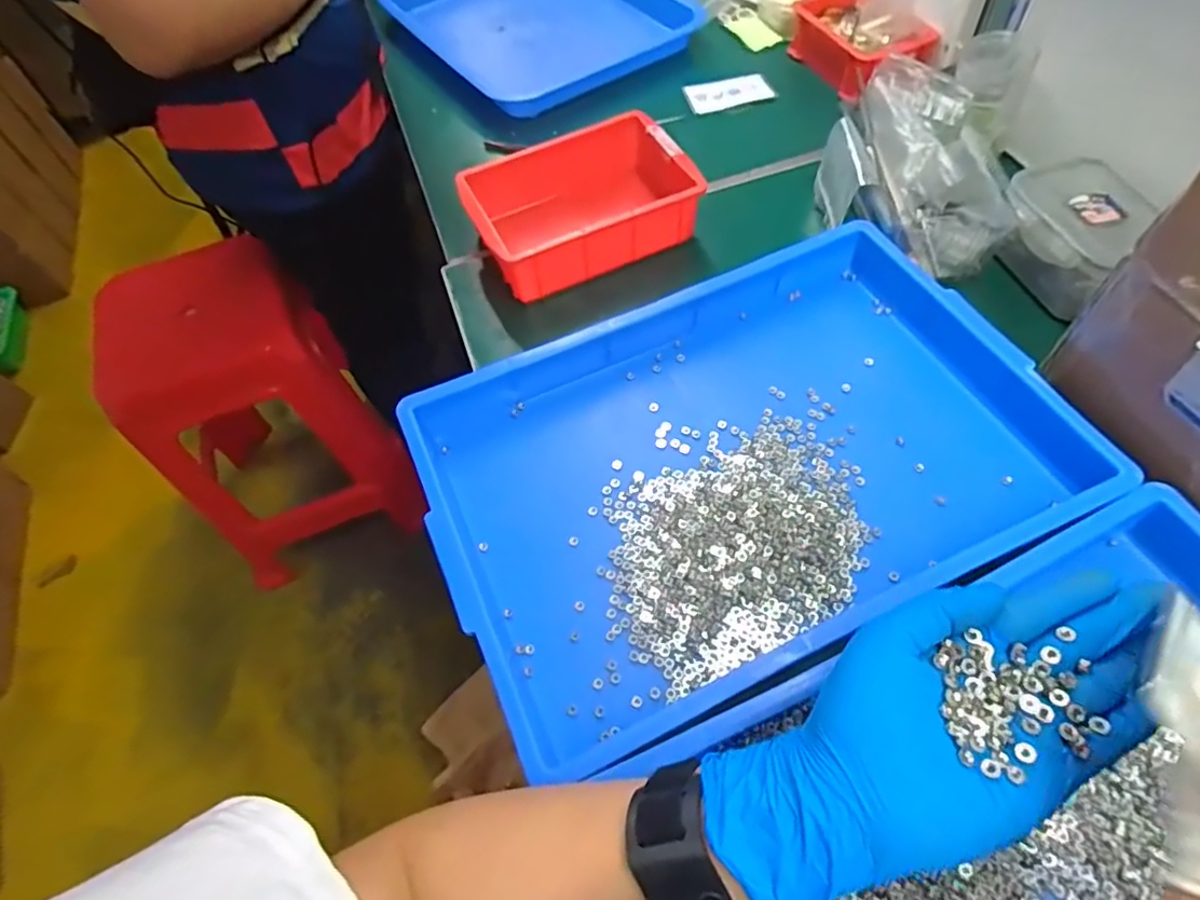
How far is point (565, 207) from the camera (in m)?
0.57
